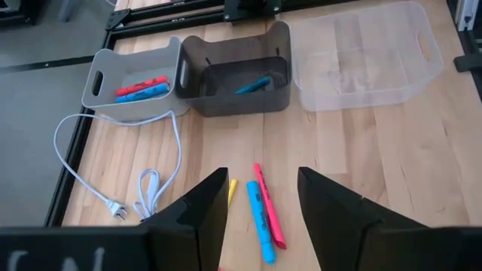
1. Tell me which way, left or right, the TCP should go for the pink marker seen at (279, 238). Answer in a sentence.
Pretty sure it's right.
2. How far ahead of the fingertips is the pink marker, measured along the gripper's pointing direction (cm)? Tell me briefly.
18.6 centimeters more.
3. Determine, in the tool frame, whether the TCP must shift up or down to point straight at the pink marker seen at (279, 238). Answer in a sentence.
Go down.
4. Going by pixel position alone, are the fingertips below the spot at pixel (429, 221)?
No.
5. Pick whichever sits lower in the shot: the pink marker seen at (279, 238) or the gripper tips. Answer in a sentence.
In the shot, the pink marker seen at (279, 238) appears lower than the gripper tips.
